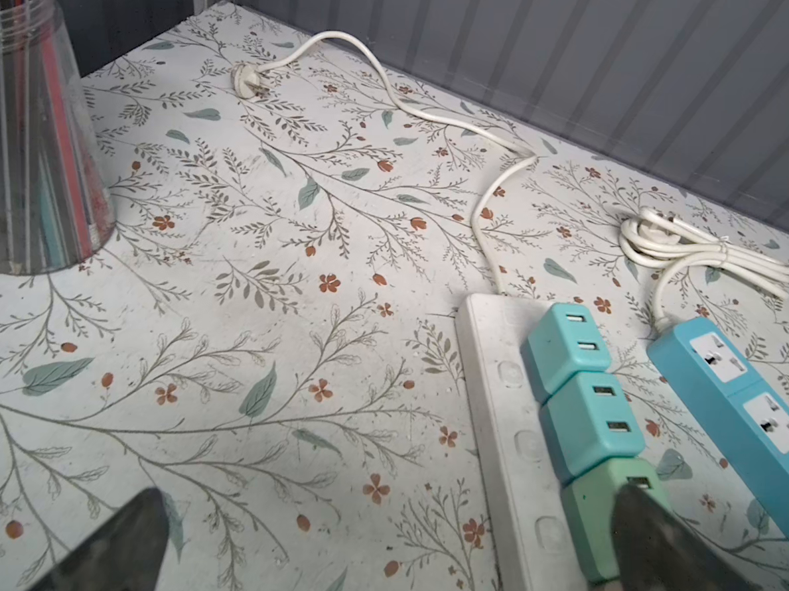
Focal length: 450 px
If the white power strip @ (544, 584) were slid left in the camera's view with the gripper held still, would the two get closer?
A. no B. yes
B
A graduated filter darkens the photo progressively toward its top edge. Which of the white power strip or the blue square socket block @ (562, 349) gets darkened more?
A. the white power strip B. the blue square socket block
B
